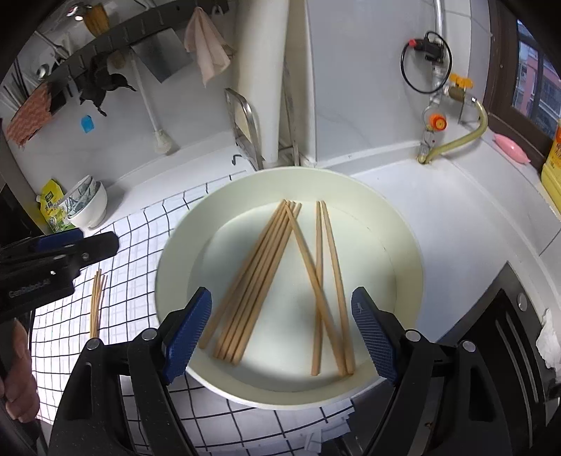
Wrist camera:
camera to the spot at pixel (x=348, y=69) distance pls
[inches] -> 9.7 in from the camera.
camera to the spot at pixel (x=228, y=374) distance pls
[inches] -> 7.4 in from the camera.
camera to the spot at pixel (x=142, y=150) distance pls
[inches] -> 17.4 in from the camera.
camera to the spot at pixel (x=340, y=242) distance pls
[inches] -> 11.0 in from the camera.
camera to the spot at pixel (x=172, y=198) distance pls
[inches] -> 14.8 in from the camera.
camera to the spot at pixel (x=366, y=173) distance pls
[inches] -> 15.9 in from the camera.
